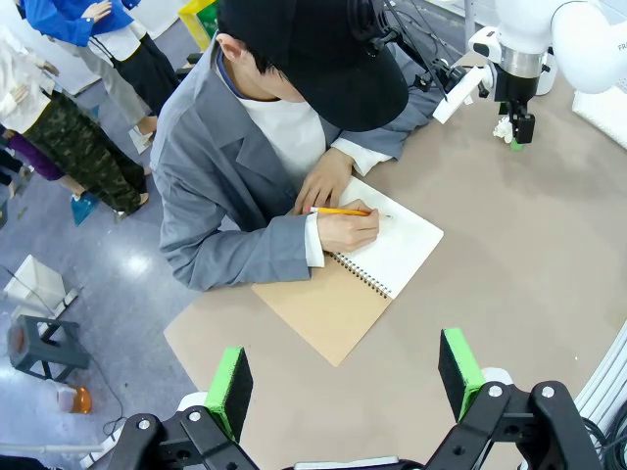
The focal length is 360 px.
What depth would a depth sensor at the camera report for the orange pencil at pixel x=341, y=211? (in meters) around 0.561 m
How far apart, point to point, are the orange pencil at pixel x=341, y=211 and point x=46, y=305? (in meters) around 2.180 m
What is the Euclidean distance between the notebook at pixel x=364, y=274 and point x=33, y=246? (in meters) around 2.842 m
